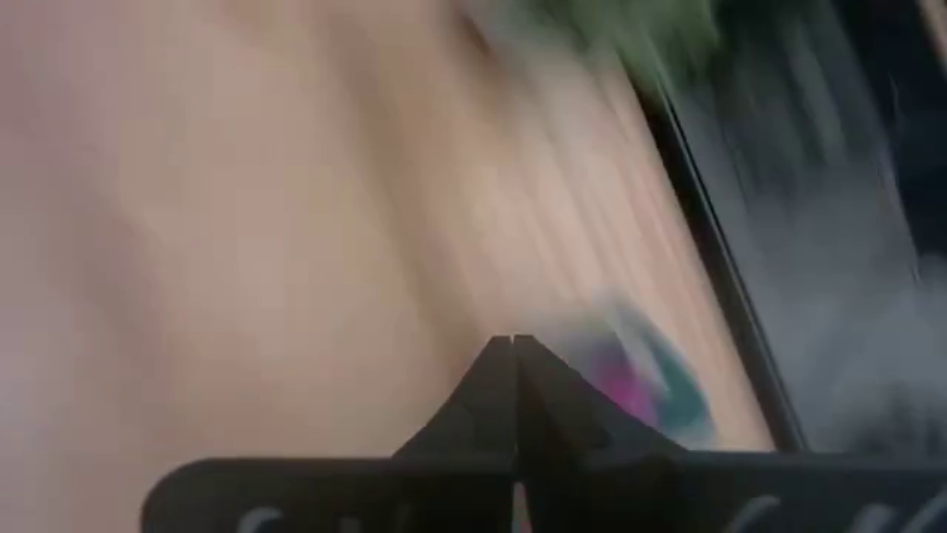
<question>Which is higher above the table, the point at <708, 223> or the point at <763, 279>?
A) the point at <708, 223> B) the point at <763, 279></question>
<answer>B)</answer>
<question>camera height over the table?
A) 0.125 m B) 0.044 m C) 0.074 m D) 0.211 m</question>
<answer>D)</answer>
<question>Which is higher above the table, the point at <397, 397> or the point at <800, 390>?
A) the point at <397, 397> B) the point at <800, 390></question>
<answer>B)</answer>
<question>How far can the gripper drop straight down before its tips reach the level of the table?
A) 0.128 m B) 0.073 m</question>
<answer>A)</answer>
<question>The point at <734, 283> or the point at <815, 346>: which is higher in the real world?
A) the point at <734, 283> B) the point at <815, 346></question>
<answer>B)</answer>
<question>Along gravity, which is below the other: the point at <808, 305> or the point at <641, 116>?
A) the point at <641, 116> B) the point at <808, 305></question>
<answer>A)</answer>
